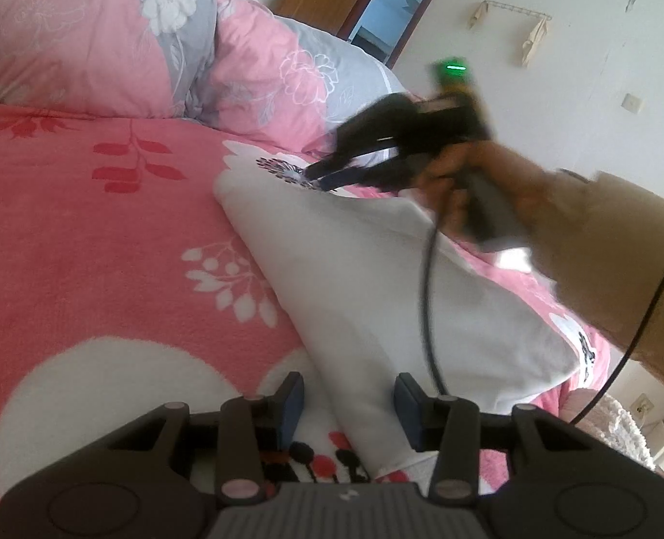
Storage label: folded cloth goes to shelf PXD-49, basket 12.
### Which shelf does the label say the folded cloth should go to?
The folded cloth should go to shelf PXD-49.

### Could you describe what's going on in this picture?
A person's hand holds a dark device with a green light and a cable over a pale cloth spread on a pink and white patterned bed, with dark gripper jaws in the foreground.

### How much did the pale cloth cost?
Can't tell from the photo

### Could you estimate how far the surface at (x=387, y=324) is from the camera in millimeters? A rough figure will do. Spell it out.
one hundred eighty-one millimetres

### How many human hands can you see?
Just one

